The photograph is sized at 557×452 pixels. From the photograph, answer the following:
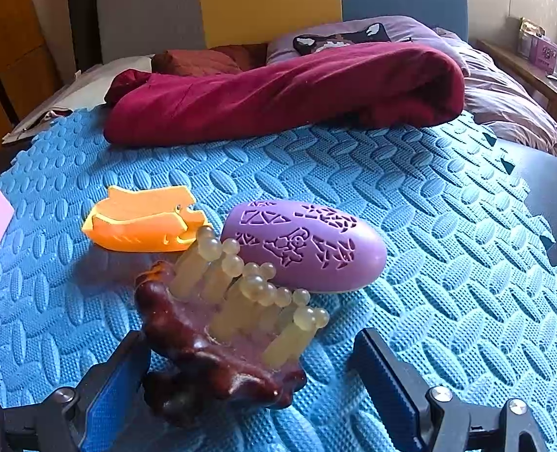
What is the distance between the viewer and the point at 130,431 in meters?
0.091

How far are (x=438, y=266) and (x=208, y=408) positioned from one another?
13.2 centimetres

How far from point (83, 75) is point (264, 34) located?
51.4 cm

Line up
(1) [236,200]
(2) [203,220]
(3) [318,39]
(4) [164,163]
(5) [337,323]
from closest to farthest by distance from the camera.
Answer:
(5) [337,323], (2) [203,220], (1) [236,200], (4) [164,163], (3) [318,39]

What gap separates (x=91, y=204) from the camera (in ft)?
0.621

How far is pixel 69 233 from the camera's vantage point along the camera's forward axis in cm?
17.0

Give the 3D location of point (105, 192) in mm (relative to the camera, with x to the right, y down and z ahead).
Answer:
(-128, -27, 197)

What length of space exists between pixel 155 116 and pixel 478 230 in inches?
9.84

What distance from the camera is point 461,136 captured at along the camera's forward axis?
0.243 meters

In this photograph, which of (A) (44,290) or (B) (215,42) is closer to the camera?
(A) (44,290)

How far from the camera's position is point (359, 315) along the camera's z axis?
0.416 ft

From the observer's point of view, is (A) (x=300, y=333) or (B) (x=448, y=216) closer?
(A) (x=300, y=333)

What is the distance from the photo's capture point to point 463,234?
0.159 metres

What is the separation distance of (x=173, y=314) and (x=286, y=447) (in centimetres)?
6.6

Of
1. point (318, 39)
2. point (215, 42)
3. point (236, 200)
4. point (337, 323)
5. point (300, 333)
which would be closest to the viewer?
point (300, 333)

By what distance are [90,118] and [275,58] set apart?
43.7cm

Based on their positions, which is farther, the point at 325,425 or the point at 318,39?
the point at 318,39

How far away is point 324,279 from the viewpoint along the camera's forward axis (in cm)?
11.8

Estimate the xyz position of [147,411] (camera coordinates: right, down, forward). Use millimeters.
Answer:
(-52, 76, 97)

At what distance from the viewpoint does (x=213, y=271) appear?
3.80 inches

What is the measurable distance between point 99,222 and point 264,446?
0.132 m

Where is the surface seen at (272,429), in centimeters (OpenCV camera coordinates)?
(-0.1, 7.6, 9.5)

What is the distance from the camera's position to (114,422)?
2.64 inches
